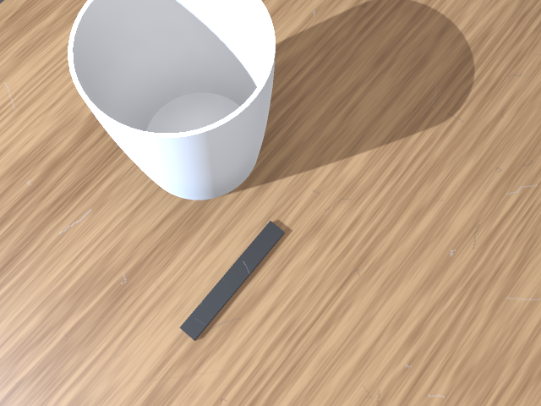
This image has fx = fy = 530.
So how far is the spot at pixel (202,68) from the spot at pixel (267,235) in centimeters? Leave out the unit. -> 9.0
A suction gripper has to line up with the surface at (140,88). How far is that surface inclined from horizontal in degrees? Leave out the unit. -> 84
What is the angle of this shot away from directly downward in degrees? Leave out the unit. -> 18
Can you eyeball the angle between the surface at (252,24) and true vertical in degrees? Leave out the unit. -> 2
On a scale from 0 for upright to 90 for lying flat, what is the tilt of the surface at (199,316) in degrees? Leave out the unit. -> 90
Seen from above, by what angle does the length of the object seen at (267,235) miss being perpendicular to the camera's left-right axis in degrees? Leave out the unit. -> 38
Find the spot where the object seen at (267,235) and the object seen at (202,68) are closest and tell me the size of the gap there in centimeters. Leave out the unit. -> 2.5
